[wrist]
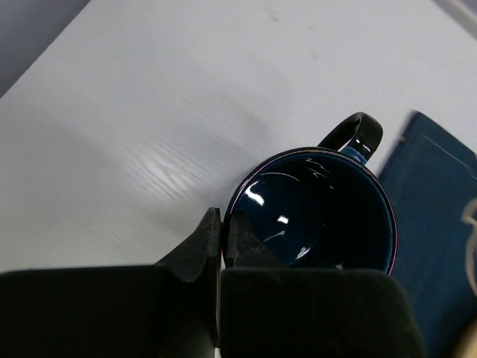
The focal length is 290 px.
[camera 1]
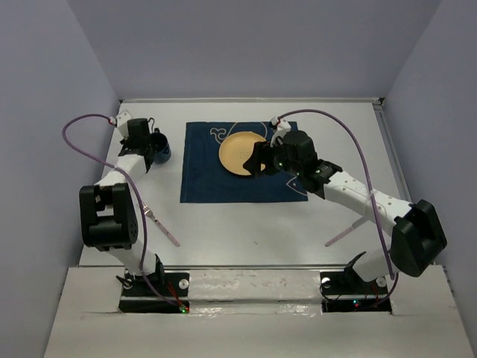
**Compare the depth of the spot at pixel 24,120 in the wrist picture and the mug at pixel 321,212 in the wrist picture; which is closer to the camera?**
the mug at pixel 321,212 in the wrist picture

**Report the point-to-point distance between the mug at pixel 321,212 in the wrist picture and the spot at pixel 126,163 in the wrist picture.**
15 cm

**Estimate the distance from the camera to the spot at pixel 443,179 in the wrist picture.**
28 cm

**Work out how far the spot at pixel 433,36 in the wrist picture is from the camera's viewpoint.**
29 cm

